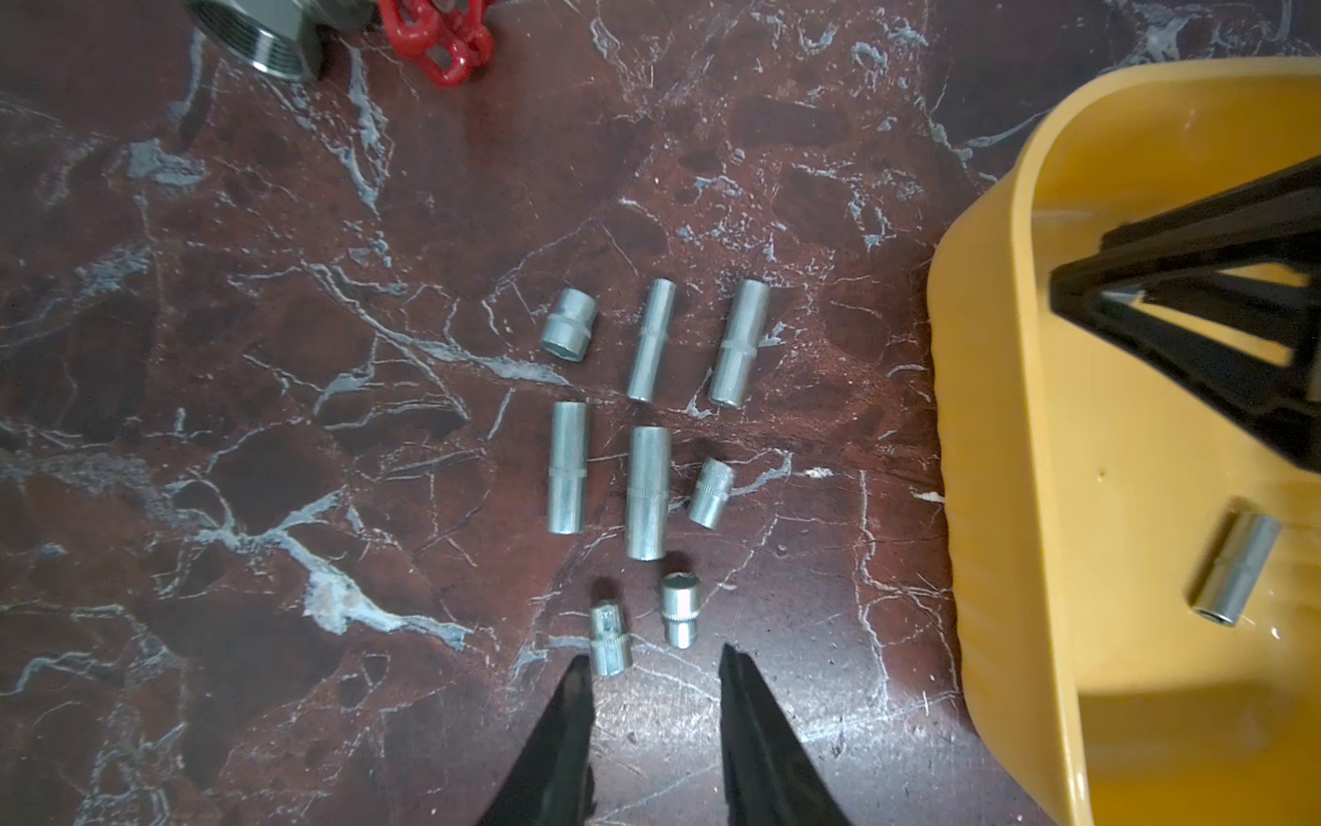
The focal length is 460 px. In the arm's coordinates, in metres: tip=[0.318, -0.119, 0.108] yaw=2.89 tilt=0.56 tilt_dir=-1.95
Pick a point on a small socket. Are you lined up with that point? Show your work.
Small socket: pixel (681, 589)
Spot straight below the gripper: (641, 563)
Error right in the picture ≈ 0.015 m
Error up in the picture ≈ -0.006 m
Picture right, in the arm's axes = (cos(yaw), sin(yaw)) = (cos(2.89), sin(2.89)) = (-0.969, 0.249)
Picture up, in the arm's axes = (-sin(yaw), cos(yaw)) = (-0.249, -0.969)
Move = error right × picture right + error up × picture up = 0.015 × (-0.969, 0.249) + (-0.006) × (-0.249, -0.969) = (-0.013, 0.010) m
Goal = tip + move = (0.318, -0.119) + (-0.013, 0.010) = (0.305, -0.109) m
Length of the move = √((-0.013)² + 0.010²) = 0.016 m
Lined up (within 0.02 m)? 0.016 < 0.02, so yes
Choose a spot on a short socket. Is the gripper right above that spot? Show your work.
Short socket: pixel (566, 334)
Spot straight below the gripper: (641, 563)
Error right in the picture ≈ -0.029 m
Error up in the picture ≈ 0.084 m
Picture right, in the arm's axes = (cos(yaw), sin(yaw)) = (cos(2.89), sin(2.89)) = (-0.969, 0.249)
Picture up, in the arm's axes = (-sin(yaw), cos(yaw)) = (-0.249, -0.969)
Move = error right × picture right + error up × picture up = -0.029 × (-0.969, 0.249) + 0.084 × (-0.249, -0.969) = (0.007, -0.089) m
Goal = tip + move = (0.318, -0.119) + (0.007, -0.089) = (0.325, -0.208) m
Length of the move = √(0.007² + (-0.089)²) = 0.089 m
Lined up (within 0.02 m)? 0.089 ≥ 0.02, so no
